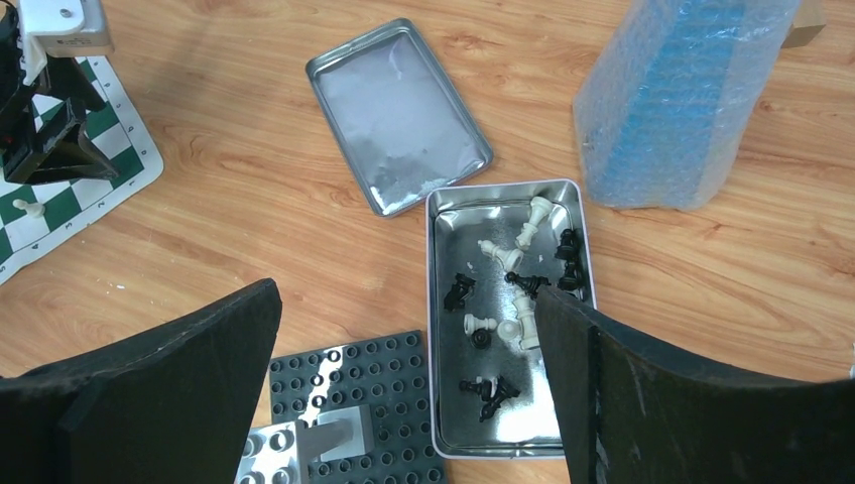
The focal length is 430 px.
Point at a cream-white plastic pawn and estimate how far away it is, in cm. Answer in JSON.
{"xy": [541, 206], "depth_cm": 35.2}
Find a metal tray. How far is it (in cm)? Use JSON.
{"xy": [413, 145], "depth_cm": 40.2}
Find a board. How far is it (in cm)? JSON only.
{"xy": [79, 201], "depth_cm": 43.6}
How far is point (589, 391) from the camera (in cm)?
10.0
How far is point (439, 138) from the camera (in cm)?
40.1
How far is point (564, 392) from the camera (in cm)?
11.8
